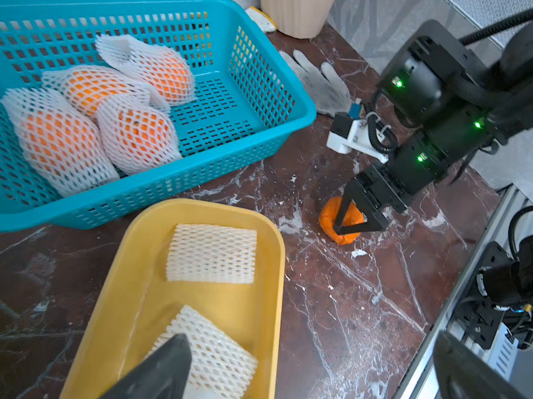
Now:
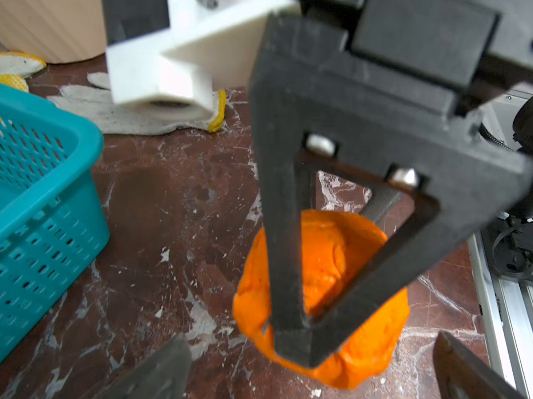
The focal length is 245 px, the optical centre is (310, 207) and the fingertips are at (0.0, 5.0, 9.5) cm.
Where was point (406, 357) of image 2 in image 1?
[379, 309]
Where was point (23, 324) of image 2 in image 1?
[231, 168]
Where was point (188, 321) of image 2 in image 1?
[291, 216]
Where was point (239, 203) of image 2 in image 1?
[338, 178]
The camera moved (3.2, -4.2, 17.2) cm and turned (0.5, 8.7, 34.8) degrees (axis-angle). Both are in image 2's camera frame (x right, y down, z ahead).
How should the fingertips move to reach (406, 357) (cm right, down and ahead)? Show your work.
In image 1: (379, 309)
Lens distortion: small
Corrected for the turn = (379, 309) rotated by (-0.5, -8.7, -34.8) degrees = (386, 262)
Shift in y = 262 - 357 = -95 px
Pixels from centre = 262 - 207 = 55 px
Depth = (focal length * move down - pixels from centre * move ahead) / shift = (245 * (-4.2) - 55 * 17.2) / (-95) = (-1029 - 946) / (-95) = -1975 / (-95) = 20.8 cm
Right of the camera: about 8.2 cm
Down from the camera: about 12.0 cm
Offset = (right, down, depth) - fingertips = (8.2, 12.0, 20.8) - (0.0, 5.0, 9.5) = (8.2, 7.0, 11.3) cm
Would the fingertips close on that exact spot? no
